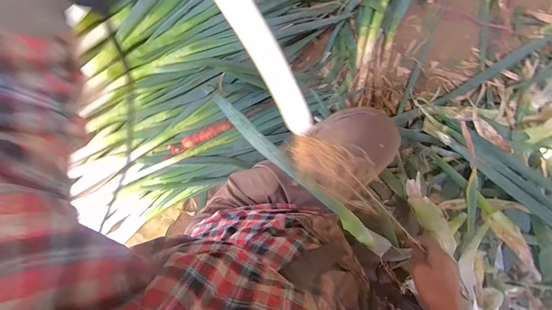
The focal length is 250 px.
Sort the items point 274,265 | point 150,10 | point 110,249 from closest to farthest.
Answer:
1. point 110,249
2. point 274,265
3. point 150,10

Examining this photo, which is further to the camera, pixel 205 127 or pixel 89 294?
pixel 205 127

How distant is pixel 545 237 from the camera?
2.075 ft

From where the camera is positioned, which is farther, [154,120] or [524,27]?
[524,27]

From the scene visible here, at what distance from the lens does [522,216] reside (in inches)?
26.78

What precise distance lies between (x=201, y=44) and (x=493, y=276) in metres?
0.921

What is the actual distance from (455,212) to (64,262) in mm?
705

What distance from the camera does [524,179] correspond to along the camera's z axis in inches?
27.11

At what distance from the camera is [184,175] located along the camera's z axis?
778 millimetres

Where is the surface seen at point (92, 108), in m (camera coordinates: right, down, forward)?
(-0.448, -0.113, 0.604)

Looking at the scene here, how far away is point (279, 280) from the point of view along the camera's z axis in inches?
8.92

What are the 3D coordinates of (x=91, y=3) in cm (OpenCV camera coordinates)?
(-11.9, -9.8, 15.9)

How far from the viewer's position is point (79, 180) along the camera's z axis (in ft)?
2.271

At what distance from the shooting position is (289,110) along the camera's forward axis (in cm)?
25.9

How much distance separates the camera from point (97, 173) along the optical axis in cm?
70.2

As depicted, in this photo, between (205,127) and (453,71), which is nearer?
(205,127)

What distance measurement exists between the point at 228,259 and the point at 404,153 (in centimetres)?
72.2

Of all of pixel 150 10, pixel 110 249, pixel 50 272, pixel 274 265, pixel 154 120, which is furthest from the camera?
pixel 154 120

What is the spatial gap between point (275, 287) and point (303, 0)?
3.148 ft

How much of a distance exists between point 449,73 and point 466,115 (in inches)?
7.33

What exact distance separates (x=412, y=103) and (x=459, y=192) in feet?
1.229

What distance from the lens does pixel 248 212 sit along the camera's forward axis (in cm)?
40.8

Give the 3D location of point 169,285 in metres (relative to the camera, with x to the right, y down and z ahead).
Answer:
(-0.072, 0.088, 0.167)
